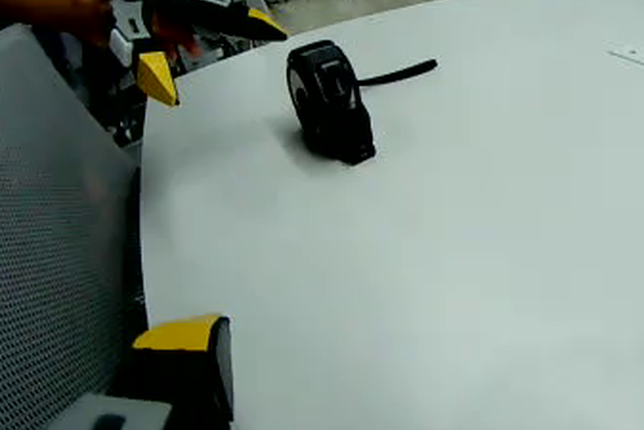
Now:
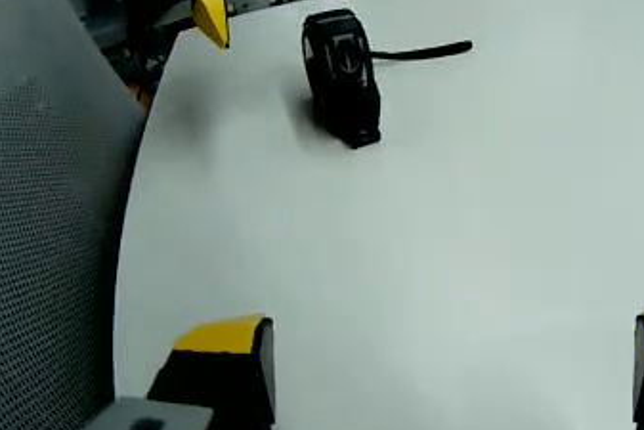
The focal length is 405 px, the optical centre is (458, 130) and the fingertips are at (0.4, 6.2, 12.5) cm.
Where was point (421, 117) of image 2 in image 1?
[407, 131]
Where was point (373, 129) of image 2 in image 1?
[370, 144]
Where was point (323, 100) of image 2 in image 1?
[318, 126]
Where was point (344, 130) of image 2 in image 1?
[341, 150]
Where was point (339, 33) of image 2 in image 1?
[325, 61]
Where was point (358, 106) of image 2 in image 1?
[352, 125]
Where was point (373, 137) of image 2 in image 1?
[370, 152]
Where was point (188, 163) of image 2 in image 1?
[190, 200]
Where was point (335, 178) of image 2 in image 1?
[341, 193]
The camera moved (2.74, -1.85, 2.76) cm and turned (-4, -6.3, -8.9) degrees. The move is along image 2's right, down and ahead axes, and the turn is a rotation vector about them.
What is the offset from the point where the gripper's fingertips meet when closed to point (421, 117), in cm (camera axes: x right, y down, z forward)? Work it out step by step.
Match in image 1: (407, 131)
Lens distortion: small
Corrected for the turn = (407, 131) rotated by (4, 6.3, 8.9) degrees = (454, 98)
Parallax in x = 454 - 421 = 33 px
Pixels from centre = 454 - 458 = -4 px
Depth = (focal length * move right - pixels from centre * move ahead) / parallax = (405 * 2.74 - (-4) * 2.76) / 33 = (1109.7 - (-11.04)) / 33 = 1120.74 / 33 = 34.0 cm
Right of the camera = (x - centre x) * depth / focal length = (421 - 458) * 34.0 / 405 = -3.1 cm
Down from the camera = (y - centre y) * depth / focal length = (117 - 130) * 34.0 / 405 = -1.1 cm
Offset = (right, down, depth) - fingertips = (-3.1, -1.1, 34.0) - (0.4, 6.2, 12.5) = (-3.5, -7.3, 21.5) cm
If I closed now, would that point be between the fingertips? no
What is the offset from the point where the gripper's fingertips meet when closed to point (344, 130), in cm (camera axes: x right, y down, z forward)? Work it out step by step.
Match in image 1: (341, 150)
Lens distortion: small
Corrected for the turn = (341, 150) rotated by (4, 6.3, 8.9) degrees = (388, 107)
Parallax in x = 388 - 344 = 44 px
Pixels from centre = 388 - 458 = -70 px
Depth = (focal length * move right - pixels from centre * move ahead) / parallax = (405 * 2.74 - (-70) * 2.76) / 44 = (1109.7 - (-193.2)) / 44 = 1302.9 / 44 = 29.6 cm
Right of the camera ≈ -8.5 cm
Down from the camera ≈ 0.1 cm
Offset = (right, down, depth) - fingertips = (-8.5, 0.1, 29.6) - (0.4, 6.2, 12.5) = (-8.9, -6.1, 17.1) cm
If I closed now, would that point be between the fingertips? no
